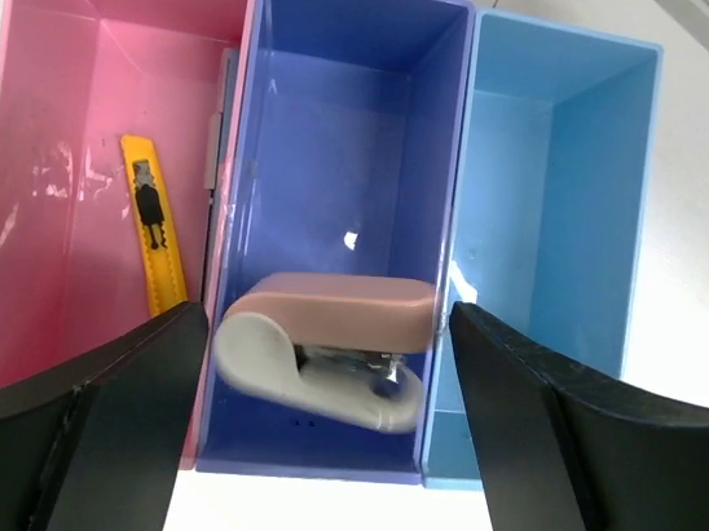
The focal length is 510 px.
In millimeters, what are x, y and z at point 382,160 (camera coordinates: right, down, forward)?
(13, -49, 239)

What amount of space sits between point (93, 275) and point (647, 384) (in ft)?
0.919

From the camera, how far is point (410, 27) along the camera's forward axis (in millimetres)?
193

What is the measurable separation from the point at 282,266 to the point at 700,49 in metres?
0.254

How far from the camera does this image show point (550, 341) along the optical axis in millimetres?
231

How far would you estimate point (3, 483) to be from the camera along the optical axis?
6.2 centimetres

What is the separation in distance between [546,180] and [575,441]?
202 mm

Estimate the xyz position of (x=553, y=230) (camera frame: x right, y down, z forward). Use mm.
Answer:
(94, -17, 241)

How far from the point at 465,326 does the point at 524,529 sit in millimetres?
53

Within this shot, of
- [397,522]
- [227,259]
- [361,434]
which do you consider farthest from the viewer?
[397,522]

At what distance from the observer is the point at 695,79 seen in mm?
273

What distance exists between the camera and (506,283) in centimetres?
25.0

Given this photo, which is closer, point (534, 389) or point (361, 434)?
point (534, 389)

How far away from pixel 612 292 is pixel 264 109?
0.543 ft

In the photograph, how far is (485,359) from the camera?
0.378 feet

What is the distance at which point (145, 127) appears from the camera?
0.220 m

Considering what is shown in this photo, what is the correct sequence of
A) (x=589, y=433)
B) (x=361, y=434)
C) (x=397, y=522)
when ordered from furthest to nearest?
(x=397, y=522) → (x=361, y=434) → (x=589, y=433)

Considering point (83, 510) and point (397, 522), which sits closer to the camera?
point (83, 510)

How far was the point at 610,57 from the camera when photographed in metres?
0.194

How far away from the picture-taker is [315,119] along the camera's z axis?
0.767 ft

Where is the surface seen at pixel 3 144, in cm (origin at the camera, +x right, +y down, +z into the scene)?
(-11.0, -3.8, 15.4)

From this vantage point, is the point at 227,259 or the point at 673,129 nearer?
the point at 227,259
